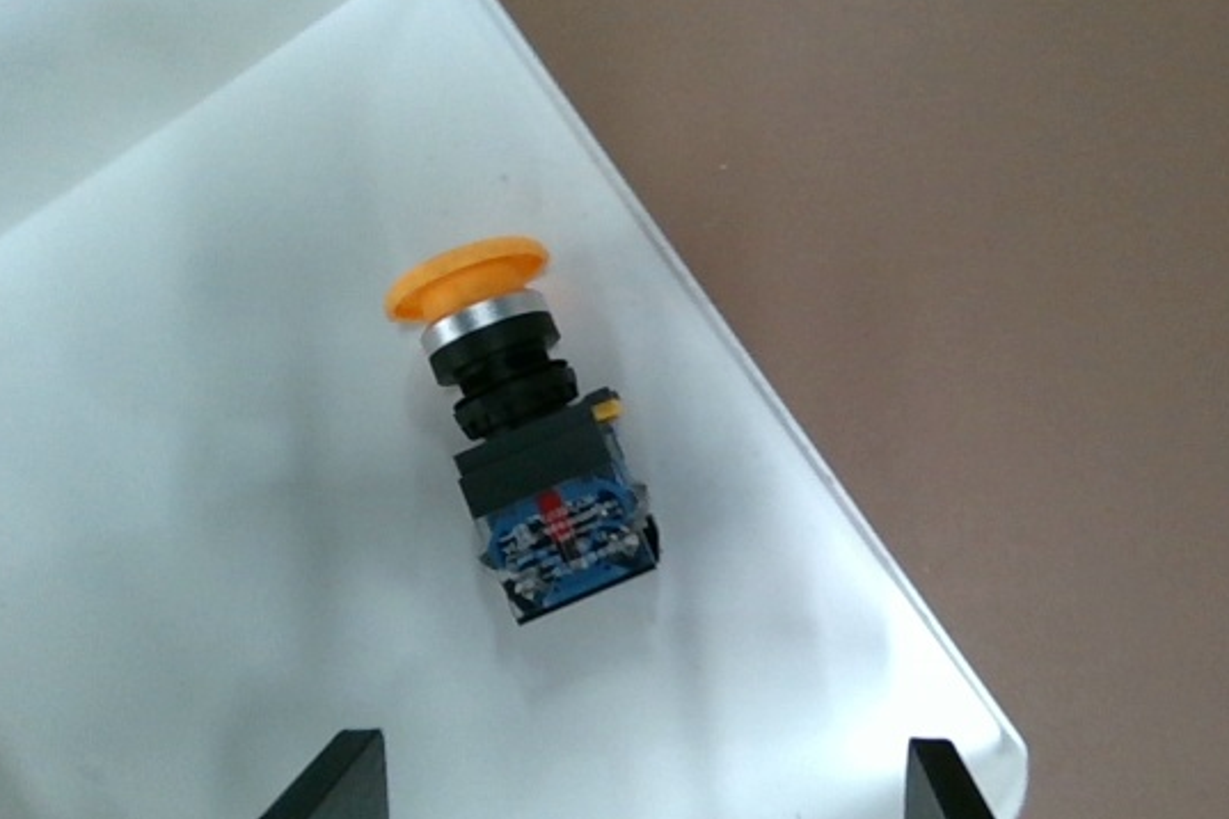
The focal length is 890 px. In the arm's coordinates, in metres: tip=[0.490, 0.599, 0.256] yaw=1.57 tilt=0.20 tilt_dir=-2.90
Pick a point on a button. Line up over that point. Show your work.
Button: at (536, 467)
Going straight down, the gripper lands at: (676, 699)
Offset right in the image ≈ -0.027 m
Offset up in the image ≈ 0.055 m
Image right, in the arm's axes = (cos(yaw), sin(yaw)) = (cos(1.57), sin(1.57)) = (0.001, 1.000)
Image up, in the arm's axes = (-sin(yaw), cos(yaw)) = (-1.000, 0.001)
Move = offset right · image right + offset up · image up = -0.027 · (0.001, 1.000) + 0.055 · (-1.000, 0.001) = (-0.055, -0.027) m
New position = tip + move = (0.490, 0.599) + (-0.055, -0.027) = (0.435, 0.572) m
Length of the move = √((-0.055)² + (-0.027)²) = 0.061 m
Lined up before moving (within 0.02 m)? 0.061 ≥ 0.02, so no
